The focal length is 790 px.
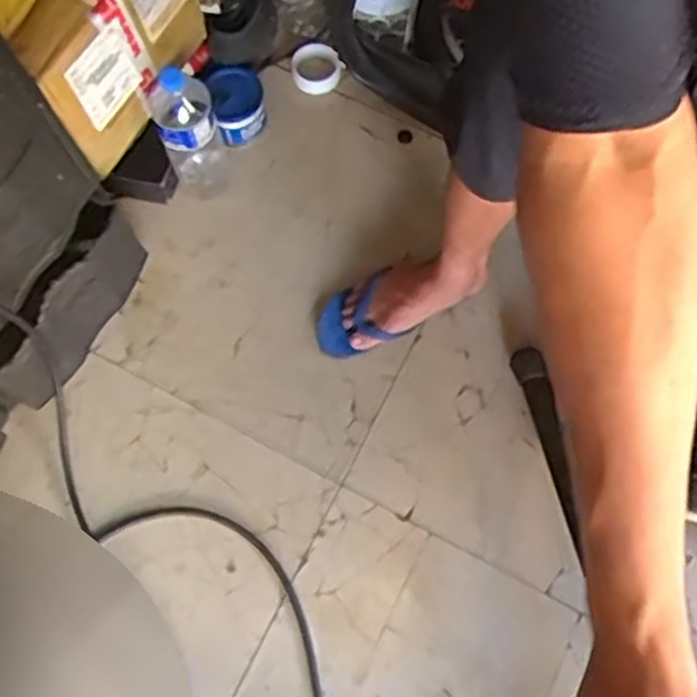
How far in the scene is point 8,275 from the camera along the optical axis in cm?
102.6

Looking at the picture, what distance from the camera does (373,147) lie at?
1354 millimetres

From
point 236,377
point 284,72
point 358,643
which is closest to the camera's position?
point 358,643

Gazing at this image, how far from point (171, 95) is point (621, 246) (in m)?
0.859

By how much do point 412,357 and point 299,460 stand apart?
0.233 metres

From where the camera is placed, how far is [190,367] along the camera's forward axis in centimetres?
125.9

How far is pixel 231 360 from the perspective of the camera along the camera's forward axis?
126.2cm

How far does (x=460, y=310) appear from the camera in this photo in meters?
1.252

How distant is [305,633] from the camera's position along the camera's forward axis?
113.6 cm

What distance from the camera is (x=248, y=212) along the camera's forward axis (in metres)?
1.322

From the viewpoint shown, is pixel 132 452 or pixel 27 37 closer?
pixel 27 37

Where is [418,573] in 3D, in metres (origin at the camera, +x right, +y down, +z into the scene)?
(0.099, 0.315, 1.158)

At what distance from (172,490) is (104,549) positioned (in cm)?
12.2

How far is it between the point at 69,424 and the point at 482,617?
667 mm

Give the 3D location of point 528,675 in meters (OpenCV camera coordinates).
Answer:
(0.244, 0.439, 1.124)

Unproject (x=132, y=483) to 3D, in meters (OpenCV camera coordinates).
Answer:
(-0.321, 0.198, 1.202)

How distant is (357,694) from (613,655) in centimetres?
82.8

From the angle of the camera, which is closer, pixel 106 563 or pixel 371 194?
pixel 106 563

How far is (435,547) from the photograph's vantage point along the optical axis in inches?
45.88

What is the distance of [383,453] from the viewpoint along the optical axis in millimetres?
1209

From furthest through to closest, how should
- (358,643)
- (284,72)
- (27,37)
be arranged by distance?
(284,72)
(358,643)
(27,37)

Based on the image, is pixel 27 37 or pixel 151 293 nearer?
pixel 27 37

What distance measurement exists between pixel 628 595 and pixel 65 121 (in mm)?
877
